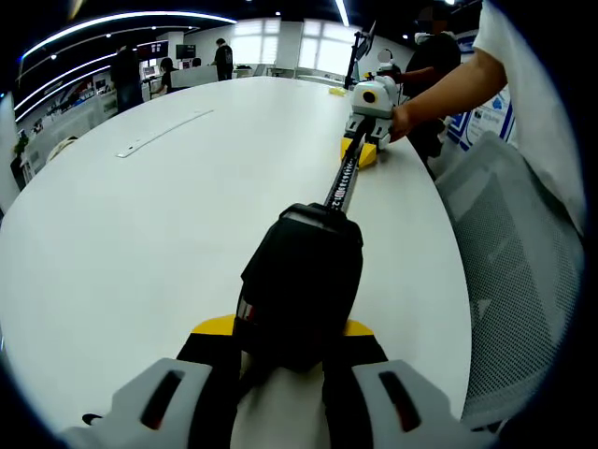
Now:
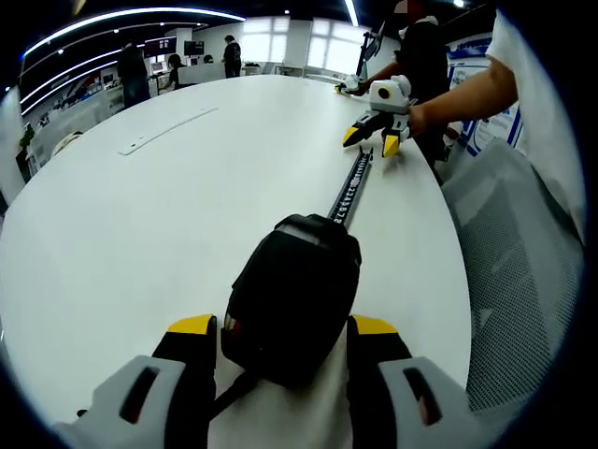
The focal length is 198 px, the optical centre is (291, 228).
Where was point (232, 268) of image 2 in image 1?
[234, 263]
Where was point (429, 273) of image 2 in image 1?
[424, 264]
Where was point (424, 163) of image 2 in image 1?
[417, 159]
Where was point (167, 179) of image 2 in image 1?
[167, 180]
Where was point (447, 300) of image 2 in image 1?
[442, 290]
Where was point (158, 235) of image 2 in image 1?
[160, 234]
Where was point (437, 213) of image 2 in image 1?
[431, 208]
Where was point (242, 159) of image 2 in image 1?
[239, 160]
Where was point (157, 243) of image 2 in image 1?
[159, 242]
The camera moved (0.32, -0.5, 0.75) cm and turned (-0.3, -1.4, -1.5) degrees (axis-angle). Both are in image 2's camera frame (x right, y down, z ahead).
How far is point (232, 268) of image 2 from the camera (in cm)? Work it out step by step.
Same point in image 1: (234, 263)
Lens distortion: small
Without the rotation = (234, 263) rotated by (0.3, 1.4, 1.5) degrees = (238, 260)
Parallax in y = 260 - 268 = -8 px, too small to triangulate
Depth: about 15.0 cm
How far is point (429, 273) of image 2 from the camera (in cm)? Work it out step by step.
Same point in image 1: (424, 264)
Lens distortion: too large to triangulate
Depth: about 17.0 cm
